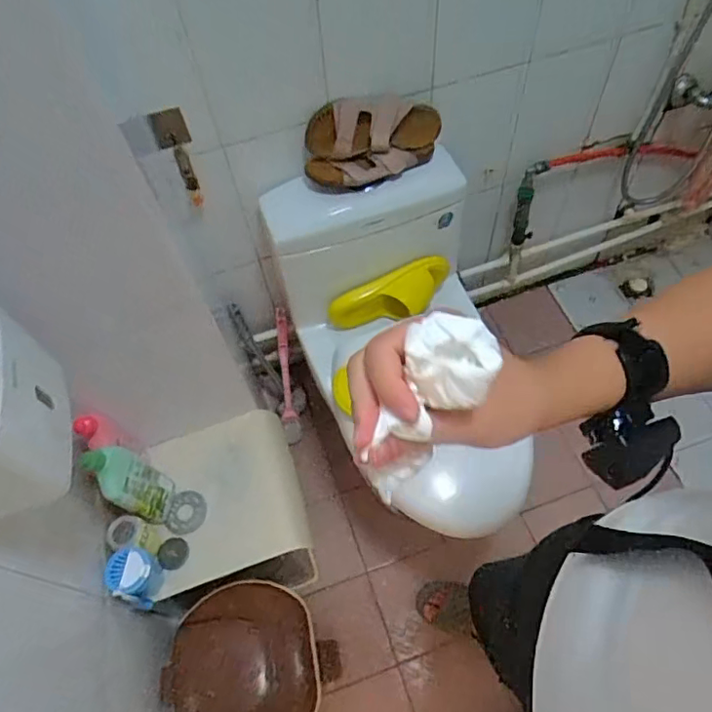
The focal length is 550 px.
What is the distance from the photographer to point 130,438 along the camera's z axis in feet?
3.42

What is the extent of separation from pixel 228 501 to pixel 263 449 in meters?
0.12

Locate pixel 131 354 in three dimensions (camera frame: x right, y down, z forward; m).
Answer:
(-0.414, -0.003, 1.005)

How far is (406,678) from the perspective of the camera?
115.3 cm

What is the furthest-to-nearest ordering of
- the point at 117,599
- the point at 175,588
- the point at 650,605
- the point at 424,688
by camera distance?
the point at 424,688
the point at 175,588
the point at 117,599
the point at 650,605

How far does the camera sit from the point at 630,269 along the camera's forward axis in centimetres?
159.7

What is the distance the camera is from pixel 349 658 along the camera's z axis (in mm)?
1163

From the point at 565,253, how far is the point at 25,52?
1297 mm

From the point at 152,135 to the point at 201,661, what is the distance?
87.8 centimetres

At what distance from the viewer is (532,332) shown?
60.92 inches

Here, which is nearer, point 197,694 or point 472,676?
point 197,694

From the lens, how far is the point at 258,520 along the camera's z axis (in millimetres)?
1075

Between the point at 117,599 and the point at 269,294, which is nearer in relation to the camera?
the point at 117,599

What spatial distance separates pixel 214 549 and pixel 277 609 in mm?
160

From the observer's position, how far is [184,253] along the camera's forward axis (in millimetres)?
1072

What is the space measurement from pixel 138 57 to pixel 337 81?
565 mm

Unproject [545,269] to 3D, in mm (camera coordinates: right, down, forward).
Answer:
(538, -245, 1547)

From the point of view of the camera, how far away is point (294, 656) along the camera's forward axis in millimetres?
988

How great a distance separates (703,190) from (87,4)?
4.829 feet

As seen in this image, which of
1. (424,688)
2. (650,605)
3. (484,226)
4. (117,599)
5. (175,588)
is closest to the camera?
(650,605)

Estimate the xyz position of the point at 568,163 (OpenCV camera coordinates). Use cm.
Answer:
(48.8, -44.4, 125.6)

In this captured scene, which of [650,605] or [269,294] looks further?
[269,294]

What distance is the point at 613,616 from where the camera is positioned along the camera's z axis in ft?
1.17
